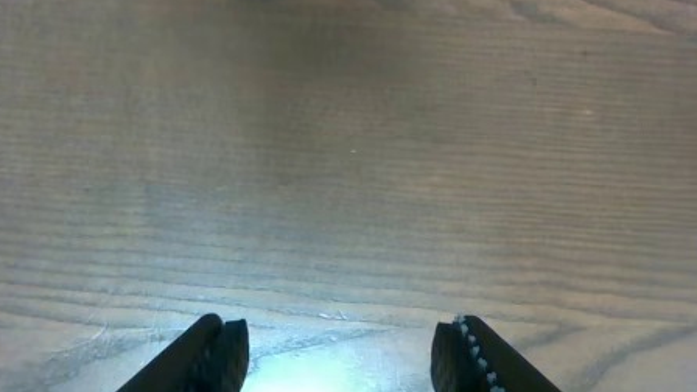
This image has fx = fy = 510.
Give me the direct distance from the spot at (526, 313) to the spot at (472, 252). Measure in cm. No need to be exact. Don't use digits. five centimetres
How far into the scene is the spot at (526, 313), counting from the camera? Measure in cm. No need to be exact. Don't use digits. thirty centimetres
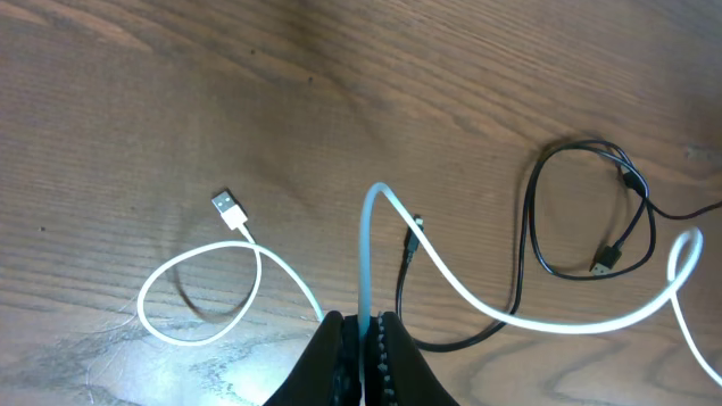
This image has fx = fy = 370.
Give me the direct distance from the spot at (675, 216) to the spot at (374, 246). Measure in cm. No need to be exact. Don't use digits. thirty-seven centimetres
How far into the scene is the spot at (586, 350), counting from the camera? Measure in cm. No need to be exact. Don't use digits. thirty-seven centimetres
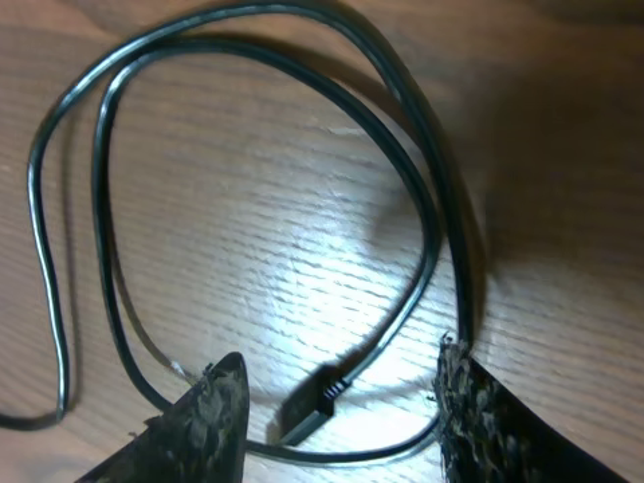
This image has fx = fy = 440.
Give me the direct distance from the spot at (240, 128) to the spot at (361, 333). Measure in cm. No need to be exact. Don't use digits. seven centimetres
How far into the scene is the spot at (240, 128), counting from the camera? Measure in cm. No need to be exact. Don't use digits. thirteen centimetres
